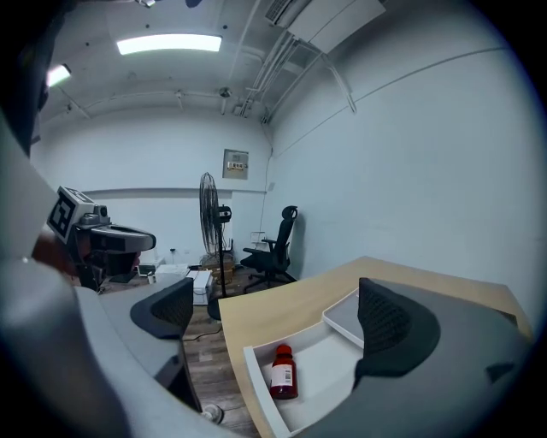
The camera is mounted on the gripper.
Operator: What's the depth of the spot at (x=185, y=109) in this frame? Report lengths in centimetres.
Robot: Looks like 164.3 centimetres.
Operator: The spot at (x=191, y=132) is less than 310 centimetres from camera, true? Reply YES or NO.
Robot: YES
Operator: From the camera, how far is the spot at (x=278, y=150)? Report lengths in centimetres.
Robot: The camera is 215.5 centimetres from the spot at (x=278, y=150).
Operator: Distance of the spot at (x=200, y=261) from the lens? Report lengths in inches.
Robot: 78.9 inches or so.
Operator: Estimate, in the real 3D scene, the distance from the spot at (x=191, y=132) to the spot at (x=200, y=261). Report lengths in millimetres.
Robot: Somewhere around 2245 millimetres.
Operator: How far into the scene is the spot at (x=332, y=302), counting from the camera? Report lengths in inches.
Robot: Around 15.2 inches.
